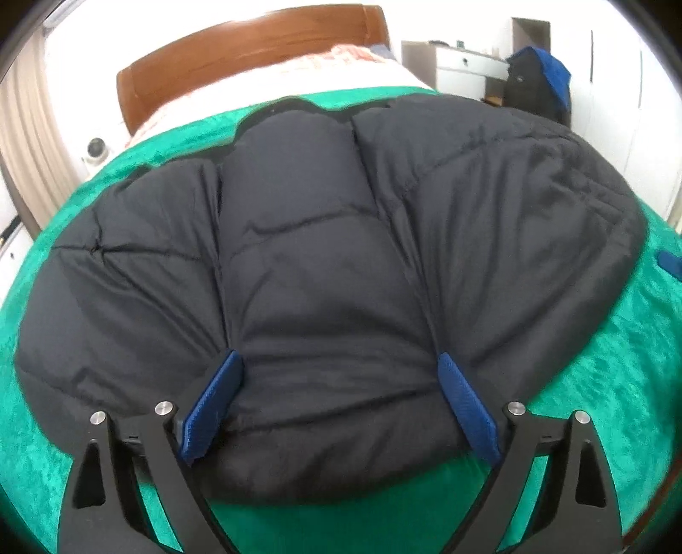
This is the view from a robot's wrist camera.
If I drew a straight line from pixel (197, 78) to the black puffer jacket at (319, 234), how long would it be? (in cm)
181.5 cm
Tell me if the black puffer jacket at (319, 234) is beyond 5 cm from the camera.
yes
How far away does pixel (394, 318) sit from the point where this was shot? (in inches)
4.4 in
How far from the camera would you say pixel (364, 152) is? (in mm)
168 mm
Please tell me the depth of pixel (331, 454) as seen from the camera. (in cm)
8.2 cm
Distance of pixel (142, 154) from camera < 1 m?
yes
